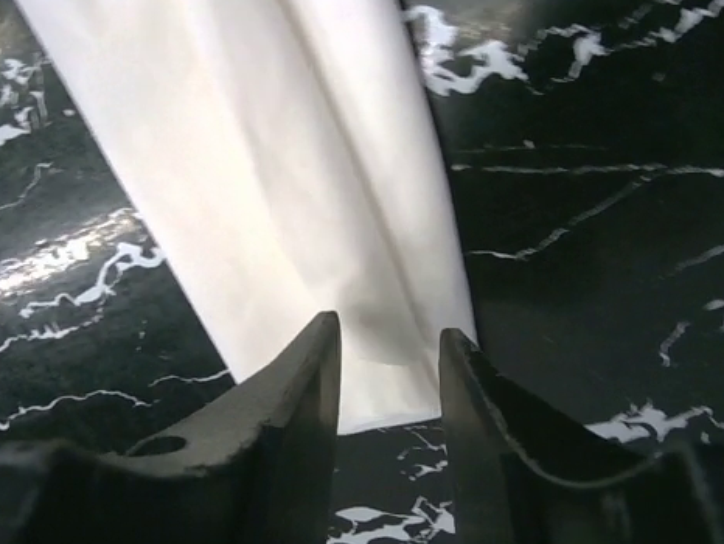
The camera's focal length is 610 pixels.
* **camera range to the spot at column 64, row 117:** 17.2 centimeters.
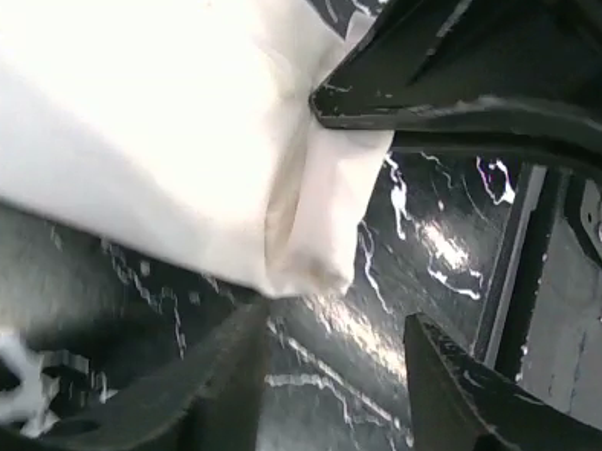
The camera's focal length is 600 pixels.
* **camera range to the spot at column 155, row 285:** 15.6 centimeters.
